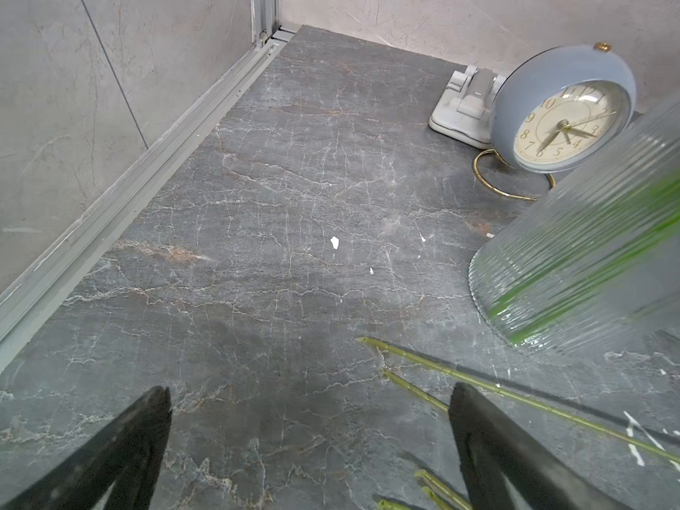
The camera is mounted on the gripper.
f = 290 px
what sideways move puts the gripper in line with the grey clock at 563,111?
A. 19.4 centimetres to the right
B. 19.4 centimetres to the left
A
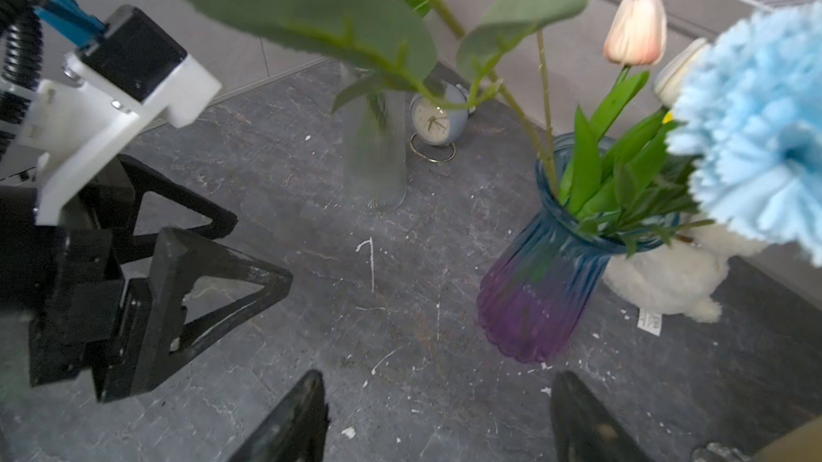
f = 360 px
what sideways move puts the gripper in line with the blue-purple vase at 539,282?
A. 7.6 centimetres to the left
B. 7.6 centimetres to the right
B
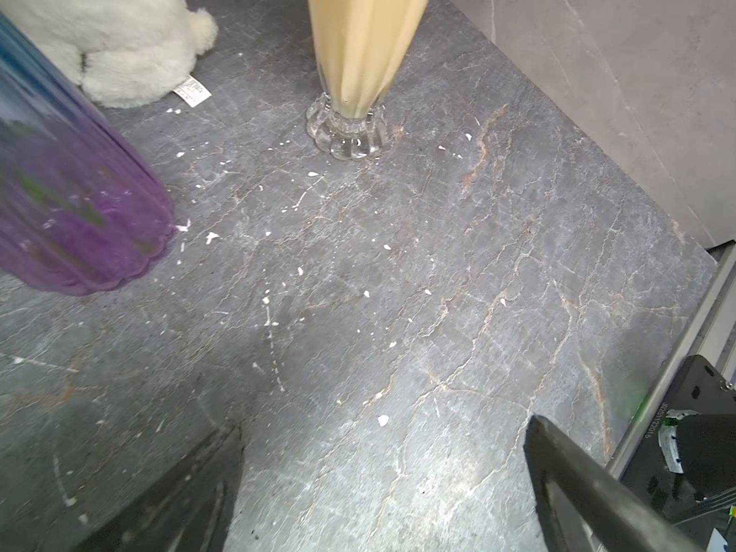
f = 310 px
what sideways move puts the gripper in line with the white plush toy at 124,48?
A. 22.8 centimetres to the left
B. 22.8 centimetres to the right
A
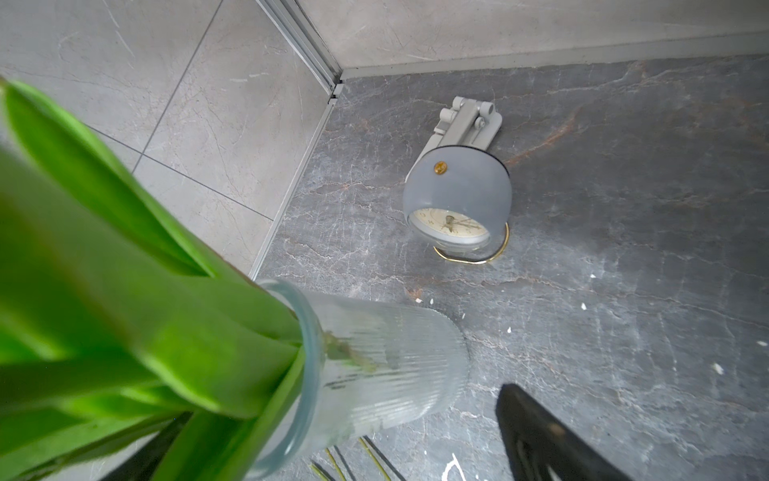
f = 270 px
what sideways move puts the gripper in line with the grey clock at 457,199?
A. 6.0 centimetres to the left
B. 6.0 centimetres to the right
B
